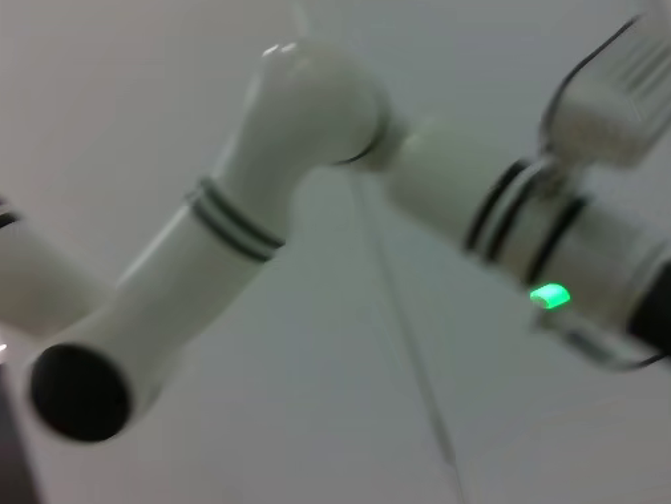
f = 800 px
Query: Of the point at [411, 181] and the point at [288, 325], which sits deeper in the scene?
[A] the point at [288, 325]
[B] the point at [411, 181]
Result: A
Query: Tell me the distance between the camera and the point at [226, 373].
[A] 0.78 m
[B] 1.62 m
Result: A
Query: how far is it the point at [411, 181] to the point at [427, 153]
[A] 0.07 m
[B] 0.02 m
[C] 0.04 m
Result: B
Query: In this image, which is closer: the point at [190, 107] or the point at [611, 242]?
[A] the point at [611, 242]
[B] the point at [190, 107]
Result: A
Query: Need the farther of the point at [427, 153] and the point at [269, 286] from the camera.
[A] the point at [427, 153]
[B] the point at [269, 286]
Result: B
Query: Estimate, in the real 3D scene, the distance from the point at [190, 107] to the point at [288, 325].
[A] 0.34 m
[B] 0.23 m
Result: B
